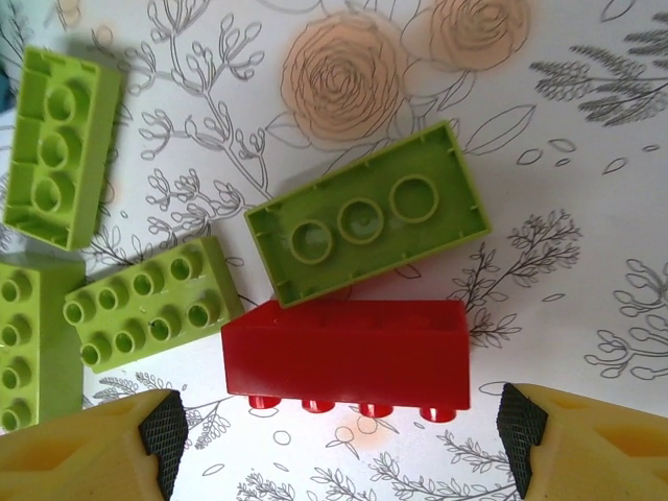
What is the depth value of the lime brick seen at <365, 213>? Approximately 11.7 centimetres.
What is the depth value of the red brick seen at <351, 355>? Approximately 10.0 centimetres.
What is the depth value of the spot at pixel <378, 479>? Approximately 13.5 centimetres.
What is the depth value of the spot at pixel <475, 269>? Approximately 12.0 centimetres.
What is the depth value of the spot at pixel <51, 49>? Approximately 15.0 centimetres.
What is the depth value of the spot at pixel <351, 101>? Approximately 12.4 centimetres.
